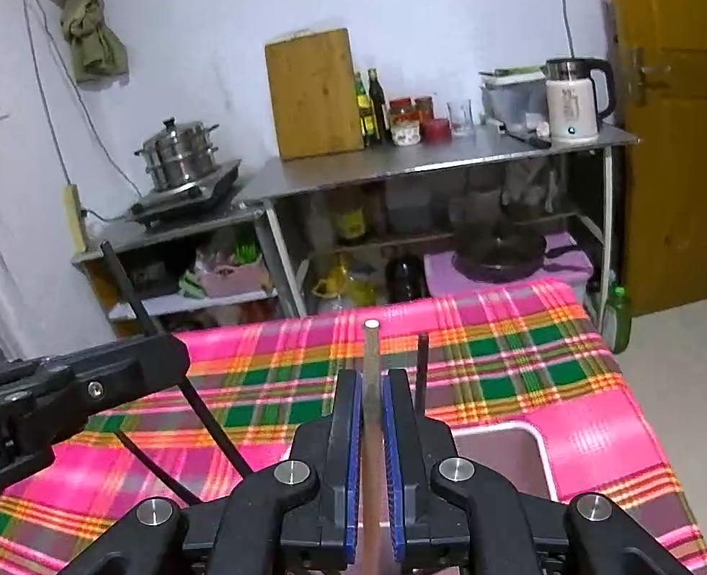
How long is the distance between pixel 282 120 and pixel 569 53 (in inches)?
43.65

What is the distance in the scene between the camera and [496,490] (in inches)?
2.81

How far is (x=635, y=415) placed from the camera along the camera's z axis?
350 millimetres

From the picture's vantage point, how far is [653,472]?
0.954 feet

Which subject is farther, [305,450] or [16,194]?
[16,194]

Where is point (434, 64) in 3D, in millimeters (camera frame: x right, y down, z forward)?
(282, -788, 1414)

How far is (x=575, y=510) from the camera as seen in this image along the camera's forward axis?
0.062 m

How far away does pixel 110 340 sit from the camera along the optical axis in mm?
1491

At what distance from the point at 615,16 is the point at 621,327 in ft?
3.313

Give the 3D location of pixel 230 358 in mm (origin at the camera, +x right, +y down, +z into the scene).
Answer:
(-172, 100, 602)

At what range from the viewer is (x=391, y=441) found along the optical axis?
0.089 m

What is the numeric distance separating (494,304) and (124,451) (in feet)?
1.701

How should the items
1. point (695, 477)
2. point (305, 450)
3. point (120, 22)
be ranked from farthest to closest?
1. point (120, 22)
2. point (695, 477)
3. point (305, 450)

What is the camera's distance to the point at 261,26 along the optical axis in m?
1.393

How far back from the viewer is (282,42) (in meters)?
1.395

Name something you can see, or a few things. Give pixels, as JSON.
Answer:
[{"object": "pale wooden chopstick", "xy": [371, 360]}]

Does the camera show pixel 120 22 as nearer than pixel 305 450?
No

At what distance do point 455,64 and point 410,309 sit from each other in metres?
1.171
